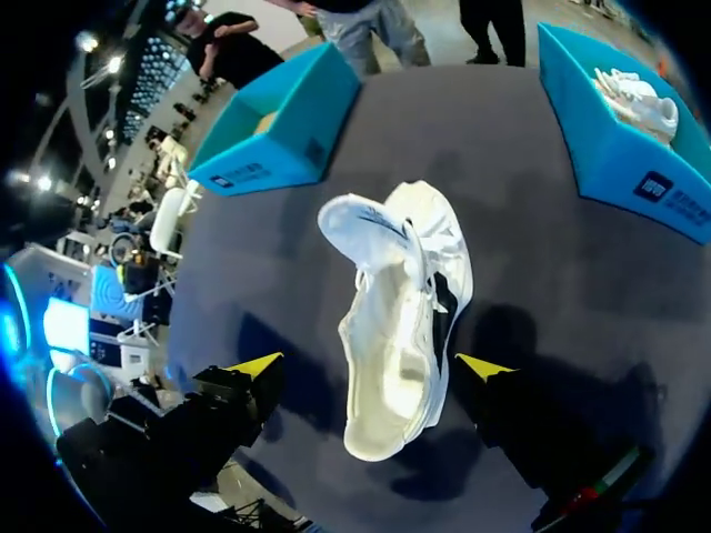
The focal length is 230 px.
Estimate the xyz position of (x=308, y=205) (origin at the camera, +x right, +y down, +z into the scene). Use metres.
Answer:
(-0.107, -0.115, 0.382)

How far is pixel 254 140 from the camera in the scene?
0.889ft

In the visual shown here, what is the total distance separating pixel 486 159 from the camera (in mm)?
270

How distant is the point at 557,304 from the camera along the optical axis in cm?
20.1

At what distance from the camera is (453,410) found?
8.85 inches

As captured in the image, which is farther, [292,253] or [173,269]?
[173,269]

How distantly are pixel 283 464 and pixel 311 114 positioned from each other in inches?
24.22

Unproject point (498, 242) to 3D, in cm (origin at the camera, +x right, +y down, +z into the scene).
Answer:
(15.1, -3.6, 24.6)

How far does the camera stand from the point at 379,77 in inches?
15.78

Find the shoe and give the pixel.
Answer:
(401,312)

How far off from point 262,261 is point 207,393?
0.376 m

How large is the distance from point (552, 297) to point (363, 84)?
1.815 ft

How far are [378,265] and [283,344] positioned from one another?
0.242m

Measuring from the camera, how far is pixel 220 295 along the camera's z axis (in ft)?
1.469

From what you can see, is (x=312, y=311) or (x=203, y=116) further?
(x=203, y=116)

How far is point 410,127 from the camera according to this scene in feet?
1.090

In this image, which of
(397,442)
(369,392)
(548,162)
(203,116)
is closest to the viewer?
(397,442)

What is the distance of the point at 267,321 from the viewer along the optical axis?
367mm
